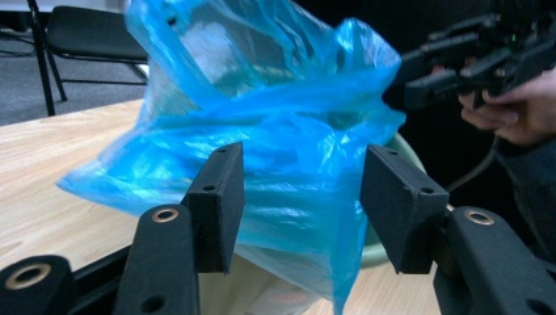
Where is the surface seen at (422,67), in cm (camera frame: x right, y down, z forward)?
(14.0, -8.7, 27.3)

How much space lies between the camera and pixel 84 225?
31.8 centimetres

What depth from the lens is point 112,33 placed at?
1.056 metres

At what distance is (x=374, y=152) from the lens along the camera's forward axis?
0.315ft

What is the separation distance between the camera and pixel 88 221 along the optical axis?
0.323 meters

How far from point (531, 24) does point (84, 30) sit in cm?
124.0

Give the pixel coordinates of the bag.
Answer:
(276, 131)

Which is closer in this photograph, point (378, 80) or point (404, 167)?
point (404, 167)

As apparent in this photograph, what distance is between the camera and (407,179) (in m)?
0.079

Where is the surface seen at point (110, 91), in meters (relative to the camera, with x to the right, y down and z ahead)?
(-0.880, -0.350, 1.488)

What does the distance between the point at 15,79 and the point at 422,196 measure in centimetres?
186.9

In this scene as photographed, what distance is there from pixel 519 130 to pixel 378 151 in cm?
30.3

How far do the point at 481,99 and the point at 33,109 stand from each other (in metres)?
1.612

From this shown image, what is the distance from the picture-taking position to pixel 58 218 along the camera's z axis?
315 mm

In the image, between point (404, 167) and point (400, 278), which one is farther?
point (400, 278)

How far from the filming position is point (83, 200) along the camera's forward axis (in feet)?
1.116

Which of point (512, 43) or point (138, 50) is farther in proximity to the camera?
point (138, 50)

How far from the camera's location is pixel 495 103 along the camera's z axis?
275 mm
